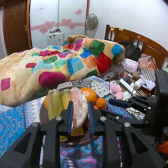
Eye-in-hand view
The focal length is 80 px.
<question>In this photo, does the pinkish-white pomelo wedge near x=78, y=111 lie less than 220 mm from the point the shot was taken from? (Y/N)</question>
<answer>Y</answer>
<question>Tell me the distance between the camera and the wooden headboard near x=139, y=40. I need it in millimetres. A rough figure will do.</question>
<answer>863 mm</answer>
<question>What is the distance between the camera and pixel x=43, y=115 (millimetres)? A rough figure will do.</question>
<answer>195 mm</answer>
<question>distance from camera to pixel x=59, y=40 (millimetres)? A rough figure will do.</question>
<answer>1389 mm</answer>
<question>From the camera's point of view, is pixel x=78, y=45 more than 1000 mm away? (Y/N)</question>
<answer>N</answer>
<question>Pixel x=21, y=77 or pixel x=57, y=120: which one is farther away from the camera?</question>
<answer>pixel x=21, y=77</answer>
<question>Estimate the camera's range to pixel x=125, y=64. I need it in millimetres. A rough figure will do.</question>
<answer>815 mm</answer>
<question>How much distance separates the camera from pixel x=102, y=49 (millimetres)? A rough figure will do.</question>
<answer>585 mm</answer>
